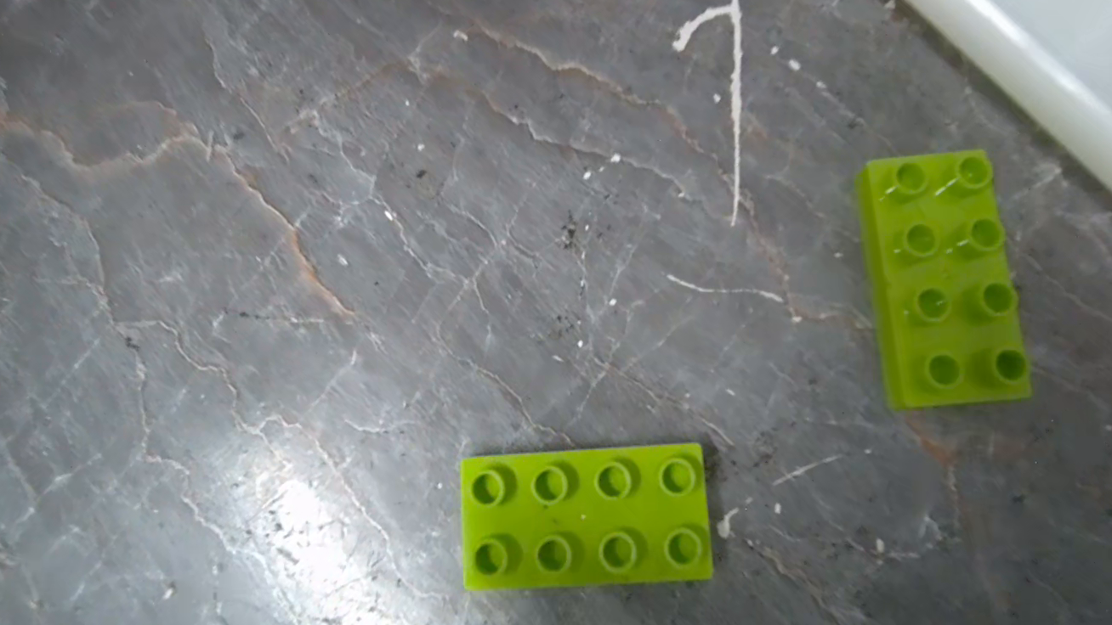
If the image were rotated 90 degrees counterclockwise, would the green brick at pixel (934,233) be above or below the lime-green eight-stud plastic brick at pixel (571,520)?
[a] below
[b] above
Answer: [b]
In image terms, which way, left or right, should the gripper shift to go from the lime-green eight-stud plastic brick at pixel (571,520) over to the green brick at pixel (934,233)?
[a] left
[b] right
Answer: [b]
